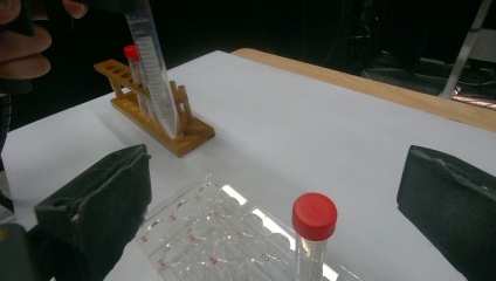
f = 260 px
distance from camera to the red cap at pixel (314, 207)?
Roughly 12.0 centimetres
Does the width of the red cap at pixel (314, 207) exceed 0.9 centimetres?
Yes
